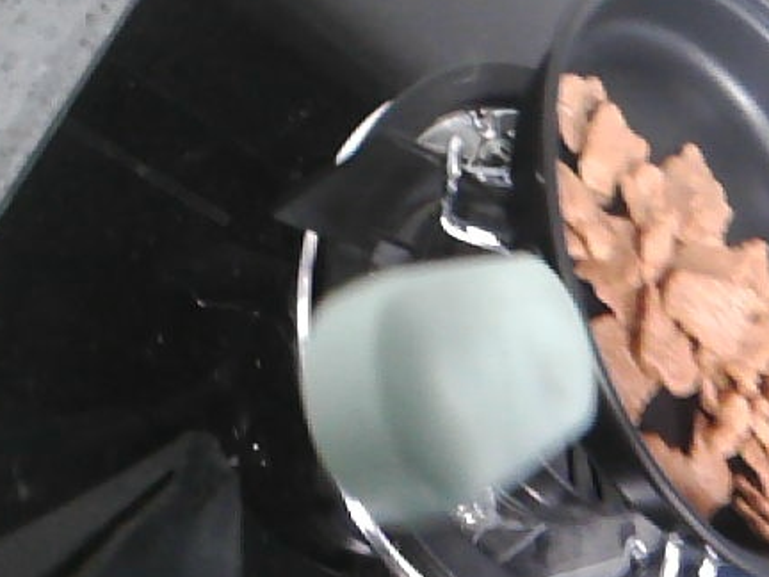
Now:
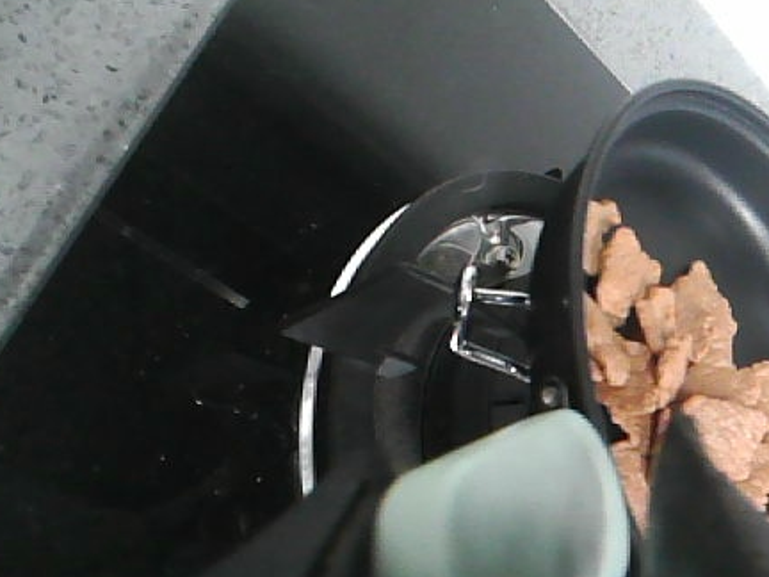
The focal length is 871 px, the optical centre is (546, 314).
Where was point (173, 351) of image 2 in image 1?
[166, 235]
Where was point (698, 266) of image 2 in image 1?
[690, 148]
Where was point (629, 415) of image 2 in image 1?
[614, 291]
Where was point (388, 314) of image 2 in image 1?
[378, 190]
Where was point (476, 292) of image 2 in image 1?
[463, 169]
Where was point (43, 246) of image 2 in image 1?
[30, 128]
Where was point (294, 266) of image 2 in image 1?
[285, 155]
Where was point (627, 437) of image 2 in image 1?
[612, 313]
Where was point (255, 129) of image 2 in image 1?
[240, 15]
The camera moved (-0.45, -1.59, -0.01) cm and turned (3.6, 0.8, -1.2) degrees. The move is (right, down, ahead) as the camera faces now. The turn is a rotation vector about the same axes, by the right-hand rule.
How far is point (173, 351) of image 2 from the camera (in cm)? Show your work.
In image 1: (166, 235)
Lens distortion: small
Corrected for the turn = (166, 235) rotated by (-3.6, -0.8, 1.2) degrees = (154, 282)
Parallax in y = 282 - 351 = -69 px
Pixels from centre = 282 - 314 = -32 px
Depth = (focal length * move down - pixels from centre * move ahead) / parallax = (871 * (-1.59) - (-32) * (-0.01)) / (-69) = (-1384.89 - 0.32) / (-69) = -1385.21 / (-69) = 20.1 cm
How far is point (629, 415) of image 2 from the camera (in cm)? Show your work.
In image 1: (614, 291)
Lens distortion: small
Corrected for the turn = (614, 291) rotated by (-3.6, -0.8, 1.2) degrees = (602, 347)
Parallax in y = 347 - 415 = -68 px
Pixels from centre = 347 - 314 = 33 px
Depth = (focal length * move down - pixels from centre * move ahead) / parallax = (871 * (-1.59) - 33 * (-0.01)) / (-68) = (-1384.89 - (-0.33)) / (-68) = -1384.56 / (-68) = 20.4 cm
